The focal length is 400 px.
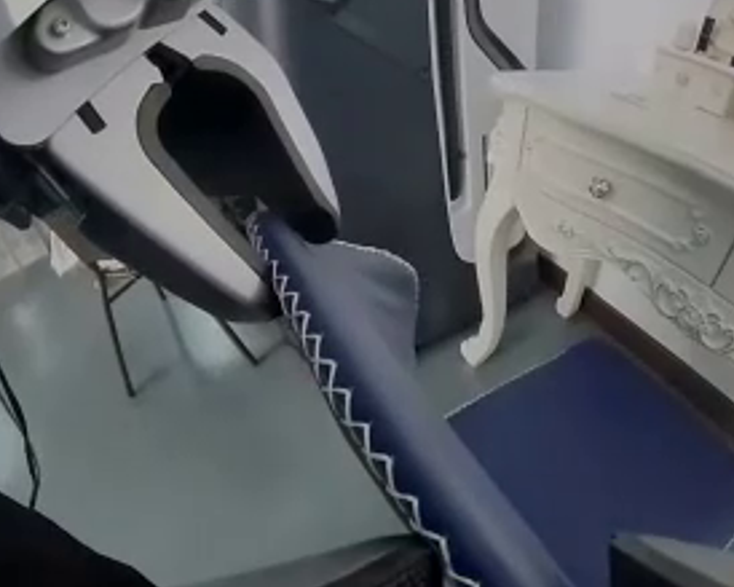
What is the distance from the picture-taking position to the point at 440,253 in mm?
1020

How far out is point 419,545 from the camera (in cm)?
8.4

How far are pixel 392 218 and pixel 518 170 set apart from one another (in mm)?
327

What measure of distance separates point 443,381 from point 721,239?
32.90 inches

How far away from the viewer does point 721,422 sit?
0.775 metres

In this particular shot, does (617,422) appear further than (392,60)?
No

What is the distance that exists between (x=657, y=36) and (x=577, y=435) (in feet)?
2.807

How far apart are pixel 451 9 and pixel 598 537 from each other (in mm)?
926

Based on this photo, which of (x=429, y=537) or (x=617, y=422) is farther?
(x=617, y=422)

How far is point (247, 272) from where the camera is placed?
15.1cm

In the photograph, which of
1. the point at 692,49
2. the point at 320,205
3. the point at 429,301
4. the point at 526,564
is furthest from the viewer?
the point at 429,301

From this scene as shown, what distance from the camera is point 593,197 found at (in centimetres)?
52.8

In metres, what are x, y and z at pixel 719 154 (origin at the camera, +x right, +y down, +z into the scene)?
(0.419, -0.196, 0.370)

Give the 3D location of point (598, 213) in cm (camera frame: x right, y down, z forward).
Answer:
(33.3, -13.0, 53.1)

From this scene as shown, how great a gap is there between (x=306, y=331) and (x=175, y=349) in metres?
1.369

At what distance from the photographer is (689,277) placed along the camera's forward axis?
0.422m

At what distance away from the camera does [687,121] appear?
1.514 ft

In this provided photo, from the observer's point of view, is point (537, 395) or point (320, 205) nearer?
point (320, 205)

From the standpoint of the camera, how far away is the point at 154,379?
4.177ft

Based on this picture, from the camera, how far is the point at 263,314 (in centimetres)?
15.6

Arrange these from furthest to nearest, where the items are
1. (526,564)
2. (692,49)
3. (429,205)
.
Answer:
(429,205), (692,49), (526,564)

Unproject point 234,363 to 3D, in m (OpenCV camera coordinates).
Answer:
(-0.400, 0.199, 1.257)
